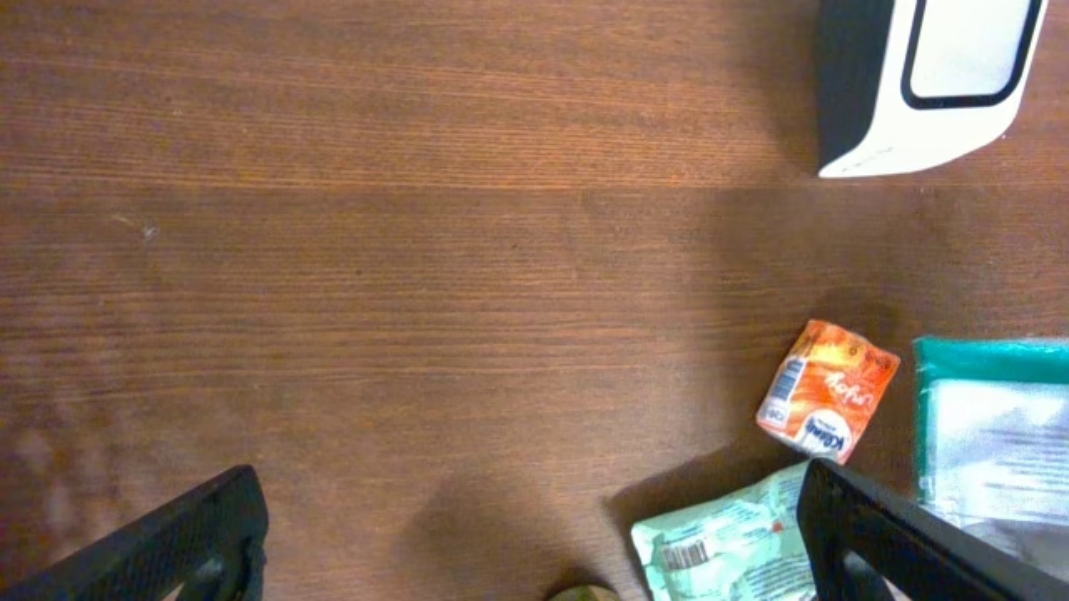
If you crop this photo from the top edge downward, is the packet located at 837,373 the last of the two to be cut away, compared with the green package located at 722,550?
(A) yes
(B) no
B
To centre the green package in the photo, should the camera be panned right or left?
(A) right
(B) left
A
Which way does the green package travel if it's shoved outward, away from the photo's middle, right or left?
(A) right
(B) left
A
